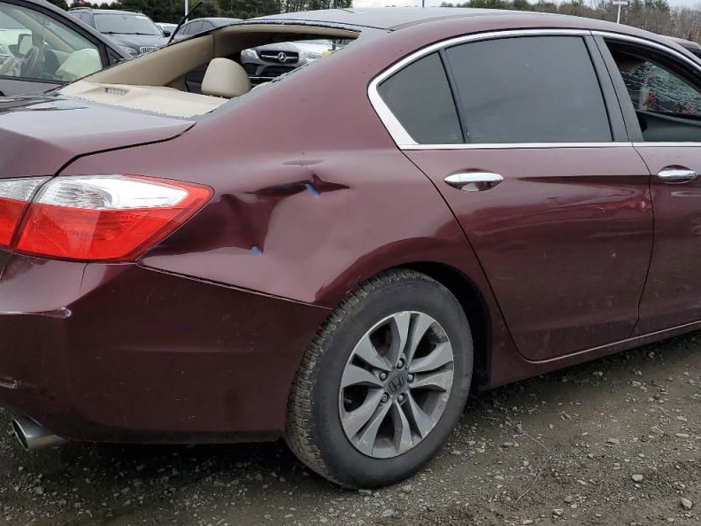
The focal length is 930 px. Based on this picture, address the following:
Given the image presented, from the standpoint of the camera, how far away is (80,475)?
308 centimetres

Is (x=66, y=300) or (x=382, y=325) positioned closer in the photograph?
(x=66, y=300)

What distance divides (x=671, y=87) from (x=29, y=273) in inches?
109

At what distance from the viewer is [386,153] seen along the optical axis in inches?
111

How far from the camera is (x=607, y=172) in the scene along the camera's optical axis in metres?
3.35

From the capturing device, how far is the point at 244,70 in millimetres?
3524

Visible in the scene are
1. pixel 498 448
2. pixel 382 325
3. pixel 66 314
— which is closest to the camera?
pixel 66 314

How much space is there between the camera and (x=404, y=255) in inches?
110

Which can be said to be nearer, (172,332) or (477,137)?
(172,332)

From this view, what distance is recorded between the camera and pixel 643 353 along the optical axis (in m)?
4.36

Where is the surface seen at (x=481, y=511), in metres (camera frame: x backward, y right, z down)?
(-2.90, 0.41, 0.77)

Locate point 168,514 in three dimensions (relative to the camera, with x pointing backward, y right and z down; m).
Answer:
(-2.86, -0.55, 0.76)

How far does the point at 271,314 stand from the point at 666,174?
5.94 feet

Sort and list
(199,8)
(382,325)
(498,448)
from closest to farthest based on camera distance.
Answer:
(382,325) → (498,448) → (199,8)

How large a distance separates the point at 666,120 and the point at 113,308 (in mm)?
2584

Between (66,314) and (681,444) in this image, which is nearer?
(66,314)

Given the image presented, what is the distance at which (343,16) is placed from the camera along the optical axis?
11.4 feet

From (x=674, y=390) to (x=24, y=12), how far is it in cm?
453

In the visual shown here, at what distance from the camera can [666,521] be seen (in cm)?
287

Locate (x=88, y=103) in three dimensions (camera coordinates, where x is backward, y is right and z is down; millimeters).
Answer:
(-3097, -868, -532)

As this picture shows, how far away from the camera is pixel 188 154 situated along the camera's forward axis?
2.51m

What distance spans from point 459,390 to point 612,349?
2.75 feet

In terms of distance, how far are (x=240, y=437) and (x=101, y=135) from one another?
94cm
